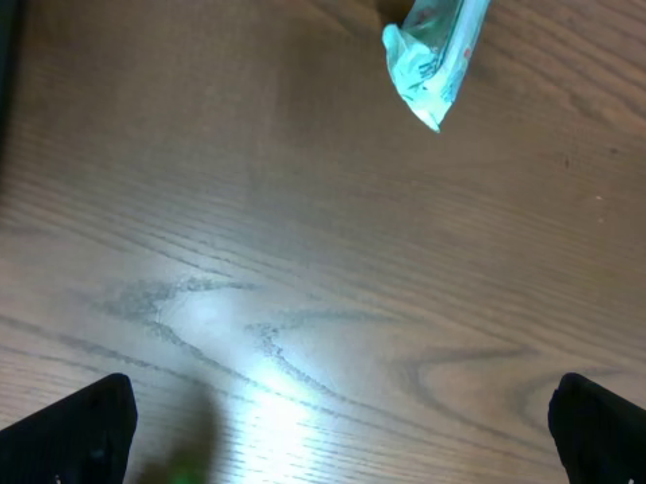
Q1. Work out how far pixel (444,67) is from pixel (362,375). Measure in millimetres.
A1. 223 millimeters

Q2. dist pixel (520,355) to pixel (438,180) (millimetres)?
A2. 156 millimeters

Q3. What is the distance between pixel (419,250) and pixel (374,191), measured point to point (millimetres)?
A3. 55 millimeters

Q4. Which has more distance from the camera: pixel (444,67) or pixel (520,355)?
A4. pixel (520,355)

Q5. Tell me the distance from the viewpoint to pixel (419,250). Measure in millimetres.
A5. 317 millimeters

